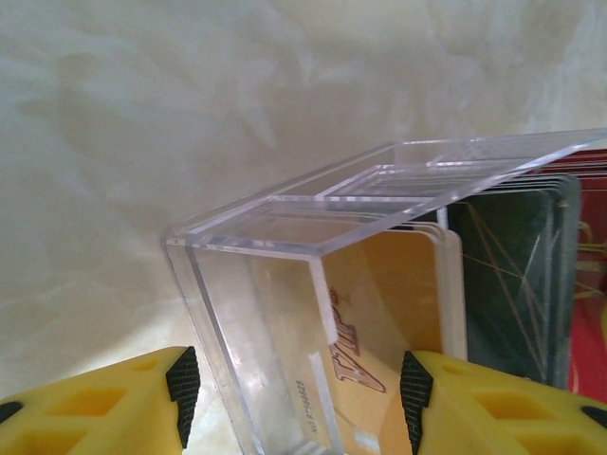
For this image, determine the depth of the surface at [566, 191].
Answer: ~8.6 centimeters.
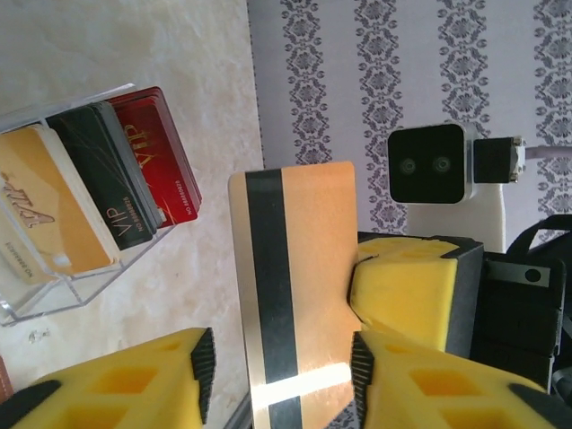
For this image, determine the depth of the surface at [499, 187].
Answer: ~17.8 centimeters.
